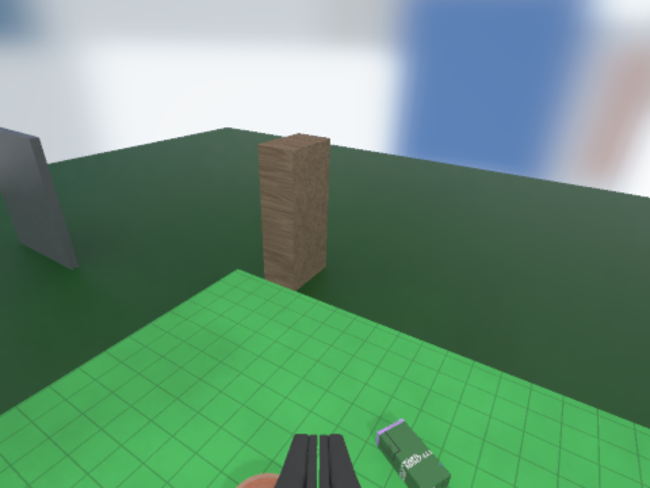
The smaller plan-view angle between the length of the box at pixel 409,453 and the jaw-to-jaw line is 60°.
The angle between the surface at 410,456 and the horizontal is 0°.
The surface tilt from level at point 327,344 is 0°.
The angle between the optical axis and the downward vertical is 63°.
